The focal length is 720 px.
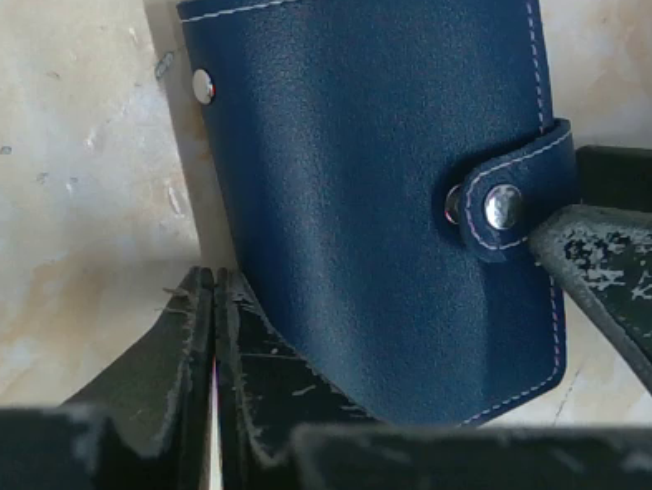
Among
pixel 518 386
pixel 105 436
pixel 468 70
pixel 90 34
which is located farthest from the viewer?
pixel 518 386

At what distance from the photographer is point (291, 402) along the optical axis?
0.084 metres

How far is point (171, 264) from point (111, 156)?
1.03 inches

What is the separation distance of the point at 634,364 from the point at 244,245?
79mm

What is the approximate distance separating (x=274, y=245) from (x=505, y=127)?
0.057 m

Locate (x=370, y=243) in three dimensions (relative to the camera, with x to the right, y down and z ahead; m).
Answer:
(0.008, -0.001, 0.148)

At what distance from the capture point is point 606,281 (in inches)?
5.81

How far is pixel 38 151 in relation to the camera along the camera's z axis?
12.9cm

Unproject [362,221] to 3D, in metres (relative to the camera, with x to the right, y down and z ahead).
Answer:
(0.007, -0.005, 0.146)

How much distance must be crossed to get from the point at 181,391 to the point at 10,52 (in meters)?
0.076

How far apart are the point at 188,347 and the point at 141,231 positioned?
4.9 centimetres

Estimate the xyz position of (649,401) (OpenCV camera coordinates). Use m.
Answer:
(0.094, 0.046, 0.233)

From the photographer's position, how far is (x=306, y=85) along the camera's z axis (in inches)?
5.29

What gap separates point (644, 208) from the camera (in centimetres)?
18.4

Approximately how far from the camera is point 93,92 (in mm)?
132

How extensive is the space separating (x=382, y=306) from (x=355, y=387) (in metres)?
0.018

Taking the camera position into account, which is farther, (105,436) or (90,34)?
(90,34)

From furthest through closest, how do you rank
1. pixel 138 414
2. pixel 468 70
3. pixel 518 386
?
pixel 518 386
pixel 468 70
pixel 138 414

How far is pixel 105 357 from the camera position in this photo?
14.5cm

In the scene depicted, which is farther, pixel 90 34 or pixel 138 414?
pixel 90 34

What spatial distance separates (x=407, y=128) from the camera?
0.147 meters

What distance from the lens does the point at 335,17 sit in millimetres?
135

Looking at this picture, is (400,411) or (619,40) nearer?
(400,411)
